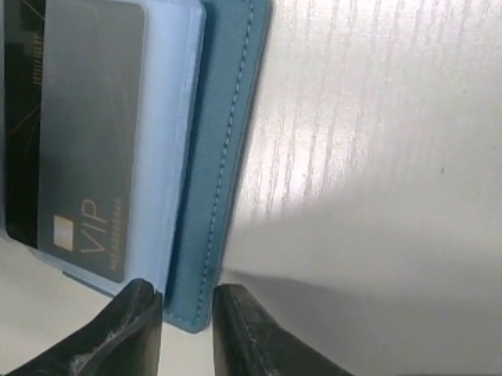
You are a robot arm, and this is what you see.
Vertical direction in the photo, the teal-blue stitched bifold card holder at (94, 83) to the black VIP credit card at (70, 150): down.
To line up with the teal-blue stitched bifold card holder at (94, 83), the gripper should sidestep left.
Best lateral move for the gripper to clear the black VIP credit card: right.
